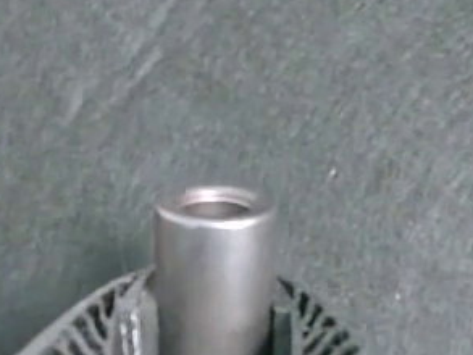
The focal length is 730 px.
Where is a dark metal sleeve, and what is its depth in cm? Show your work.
Position in the image: (213, 233)
Opposite edges: (159, 310), (268, 310)
Size in pixels = 268 − 159 = 109 px
Physical size ≈ 1.8 cm
Depth = focal length × physical size ÷ size in pixels = 730 × 1.8 ÷ 109 = 12.1 cm
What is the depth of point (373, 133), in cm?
16.3
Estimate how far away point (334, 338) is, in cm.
11.1
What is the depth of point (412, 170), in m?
0.159
